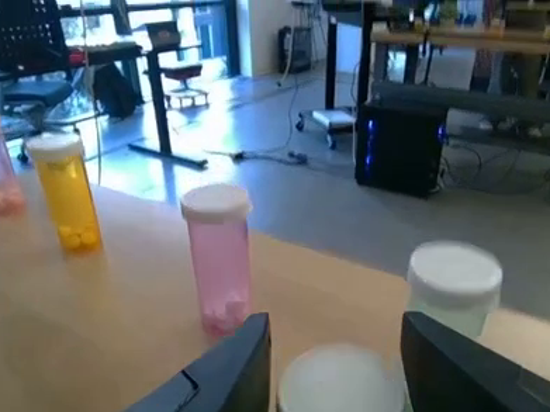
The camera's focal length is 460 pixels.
Tell me the sideways offset of the white cap relative to the end effector.
Answer:
Left 0.003 metres.
